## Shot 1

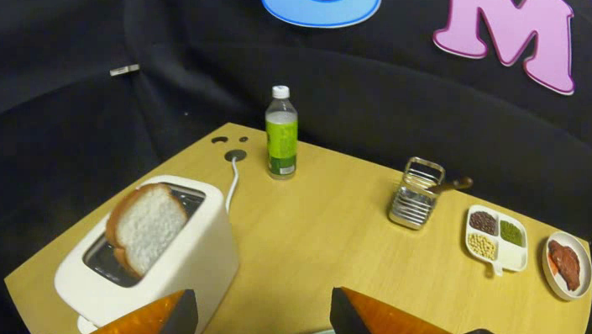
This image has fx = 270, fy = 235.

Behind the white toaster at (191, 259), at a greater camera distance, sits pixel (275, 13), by 343 millimetres.
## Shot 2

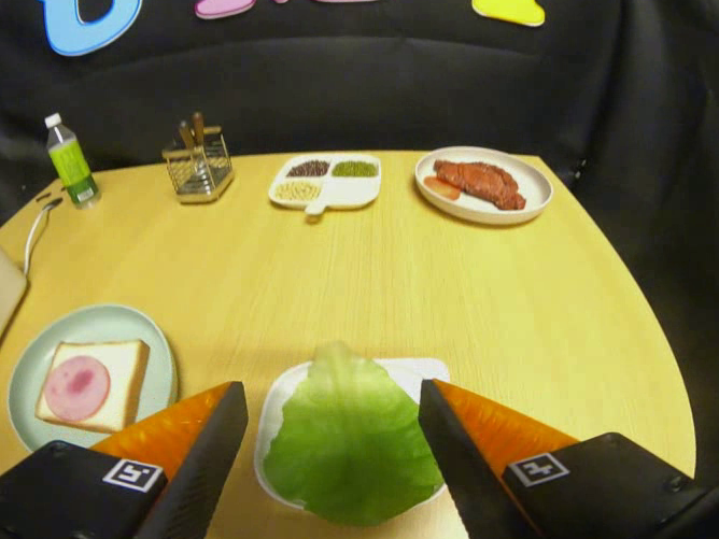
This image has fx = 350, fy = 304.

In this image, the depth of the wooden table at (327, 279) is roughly 363 millimetres.
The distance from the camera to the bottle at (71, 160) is 451 millimetres.
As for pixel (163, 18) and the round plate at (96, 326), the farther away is pixel (163, 18).
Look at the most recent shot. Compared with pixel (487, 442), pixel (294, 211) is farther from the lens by 371 millimetres.
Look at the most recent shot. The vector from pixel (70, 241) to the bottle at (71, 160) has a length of 181 millimetres.
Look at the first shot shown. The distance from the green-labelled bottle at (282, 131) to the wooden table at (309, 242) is 238 millimetres.
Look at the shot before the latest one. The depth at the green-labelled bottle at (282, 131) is 517 millimetres.
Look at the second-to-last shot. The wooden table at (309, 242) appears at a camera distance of 438 millimetres.
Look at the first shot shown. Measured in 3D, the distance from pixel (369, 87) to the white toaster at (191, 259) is 551 millimetres.
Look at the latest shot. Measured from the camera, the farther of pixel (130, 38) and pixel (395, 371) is pixel (130, 38).
